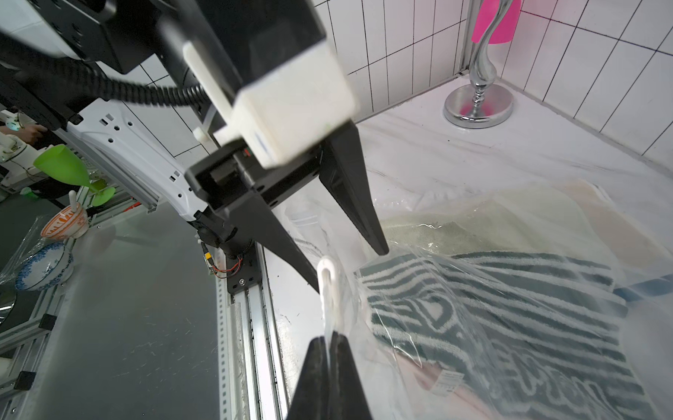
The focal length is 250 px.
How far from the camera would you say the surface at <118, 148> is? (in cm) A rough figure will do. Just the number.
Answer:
33
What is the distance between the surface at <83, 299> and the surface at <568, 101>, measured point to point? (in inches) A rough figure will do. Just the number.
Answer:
46
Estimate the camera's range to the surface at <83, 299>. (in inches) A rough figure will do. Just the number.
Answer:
22
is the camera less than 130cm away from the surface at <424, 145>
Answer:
yes
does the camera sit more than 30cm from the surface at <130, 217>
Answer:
yes
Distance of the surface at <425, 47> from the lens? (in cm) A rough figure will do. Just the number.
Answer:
71
